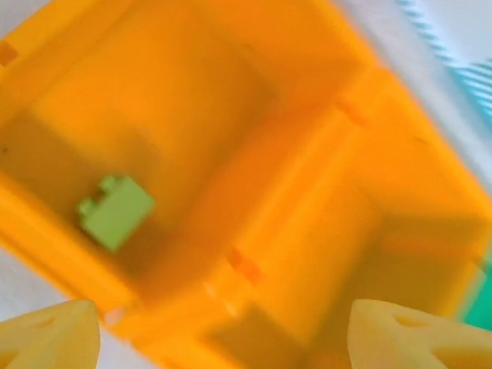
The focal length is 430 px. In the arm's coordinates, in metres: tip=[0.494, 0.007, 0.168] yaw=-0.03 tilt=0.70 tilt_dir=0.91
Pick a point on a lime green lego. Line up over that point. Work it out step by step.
Lime green lego: pixel (110, 217)
Where the gripper would land: (115, 262)
Gap right in the picture ≈ -0.002 m
Gap up in the picture ≈ 0.020 m
Picture right, in the arm's axes = (cos(yaw), sin(yaw)) = (cos(-0.03), sin(-0.03)) = (1.000, -0.030)
Picture up, in the arm's axes = (-sin(yaw), cos(yaw)) = (0.030, 1.000)
Move = gap right · picture right + gap up · picture up = -0.002 · (1.000, -0.030) + 0.020 · (0.030, 1.000) = (-0.001, 0.020) m
Target = tip + move = (0.494, 0.007) + (-0.001, 0.020) = (0.493, 0.027) m
Length of the move = √((-0.001)² + 0.020²) = 0.02002 m
Lined up before the move (within 0.02 m)? 0.02002 ≥ 0.02, so no
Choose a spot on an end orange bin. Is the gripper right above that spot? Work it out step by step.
End orange bin: pixel (196, 71)
Where the gripper would land: (115, 262)
Gap right in the picture ≈ 0.053 m
Gap up in the picture ≈ 0.104 m
Picture right, in the arm's axes = (cos(yaw), sin(yaw)) = (cos(-0.03), sin(-0.03)) = (1.000, -0.030)
Picture up, in the arm's axes = (-sin(yaw), cos(yaw)) = (0.030, 1.000)
Move = gap right · picture right + gap up · picture up = 0.053 · (1.000, -0.030) + 0.104 · (0.030, 1.000) = (0.056, 0.102) m
Target = tip + move = (0.494, 0.007) + (0.056, 0.102) = (0.550, 0.109) m
Length of the move = √(0.056² + 0.102²) = 0.116 m
Lined up (within 0.02 m)? 0.116 ≥ 0.02, so no
